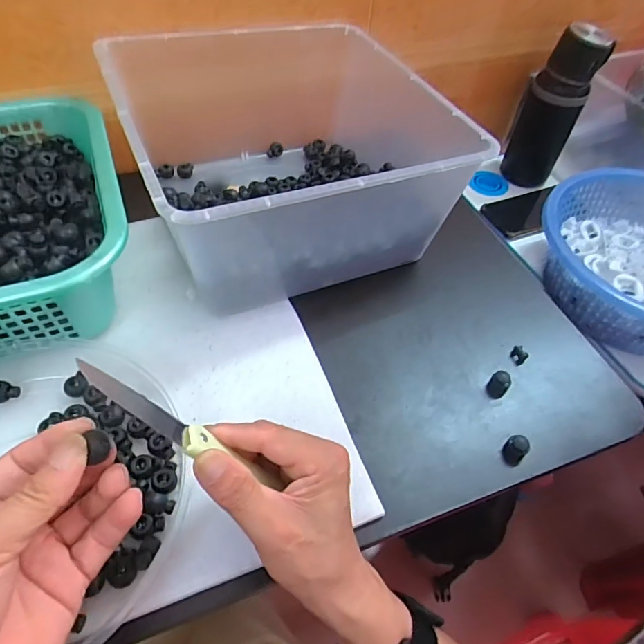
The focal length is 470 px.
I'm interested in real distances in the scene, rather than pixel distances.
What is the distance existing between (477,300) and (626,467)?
0.830 metres

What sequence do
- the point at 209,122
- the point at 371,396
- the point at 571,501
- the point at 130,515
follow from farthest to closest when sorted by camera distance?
1. the point at 571,501
2. the point at 209,122
3. the point at 371,396
4. the point at 130,515

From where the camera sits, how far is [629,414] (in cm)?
40.2

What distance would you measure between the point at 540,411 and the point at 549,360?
0.194 ft

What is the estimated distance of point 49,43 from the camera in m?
0.471

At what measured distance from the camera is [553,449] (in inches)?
15.28

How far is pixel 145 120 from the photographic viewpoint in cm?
52.4

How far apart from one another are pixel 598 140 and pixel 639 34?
164 millimetres

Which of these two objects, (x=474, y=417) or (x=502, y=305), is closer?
(x=474, y=417)

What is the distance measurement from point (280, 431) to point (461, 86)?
0.682 metres

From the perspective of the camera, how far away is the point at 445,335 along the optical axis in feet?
1.491

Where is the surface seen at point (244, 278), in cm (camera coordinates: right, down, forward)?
(-6.7, -3.8, 40.9)

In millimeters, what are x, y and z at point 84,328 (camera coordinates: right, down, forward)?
(-202, 5, 401)

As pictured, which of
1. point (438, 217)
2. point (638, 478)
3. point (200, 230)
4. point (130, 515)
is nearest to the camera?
point (130, 515)

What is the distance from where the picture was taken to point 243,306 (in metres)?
0.438

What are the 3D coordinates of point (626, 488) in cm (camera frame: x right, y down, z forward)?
(68.5, 37.5, 106.1)

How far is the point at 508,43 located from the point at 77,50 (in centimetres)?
58.3

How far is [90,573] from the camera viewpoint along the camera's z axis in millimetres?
252

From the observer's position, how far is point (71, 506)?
0.264 meters

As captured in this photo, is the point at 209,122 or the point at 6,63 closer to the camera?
the point at 6,63

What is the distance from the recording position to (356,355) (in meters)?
0.441

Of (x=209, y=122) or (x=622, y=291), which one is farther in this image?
(x=209, y=122)

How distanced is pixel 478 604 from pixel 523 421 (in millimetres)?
866
